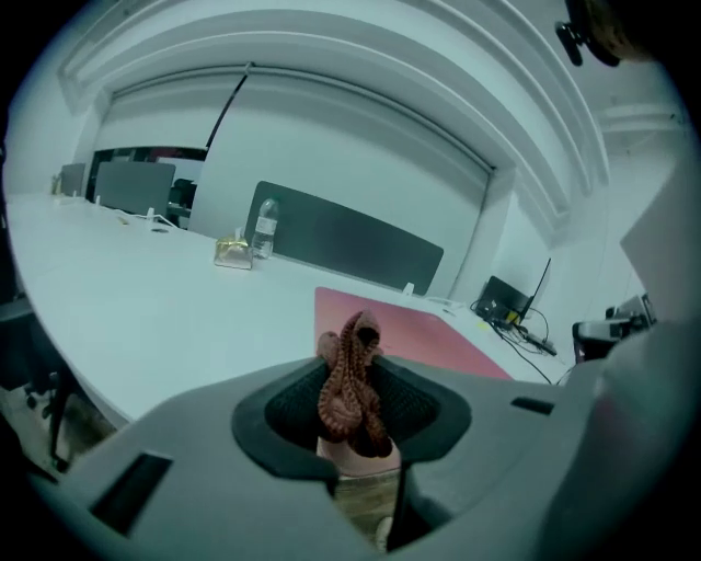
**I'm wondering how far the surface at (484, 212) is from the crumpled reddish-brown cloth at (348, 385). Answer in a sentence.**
The vector from the crumpled reddish-brown cloth at (348, 385) to the surface at (484, 212) has a length of 54.4 in.

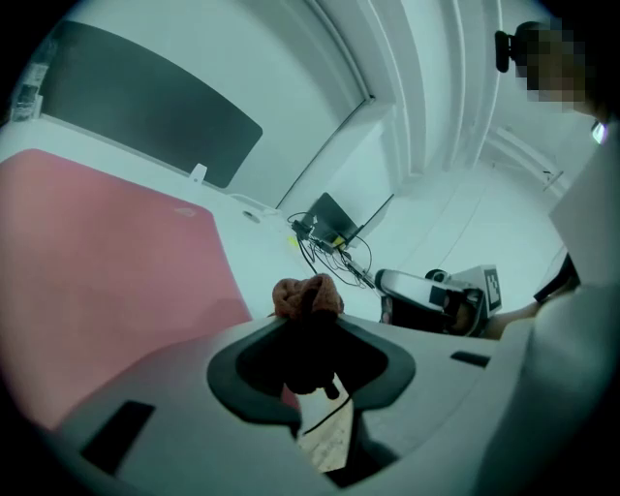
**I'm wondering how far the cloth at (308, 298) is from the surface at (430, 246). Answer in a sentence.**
The vector from the surface at (430, 246) to the cloth at (308, 298) has a length of 68.3 in.

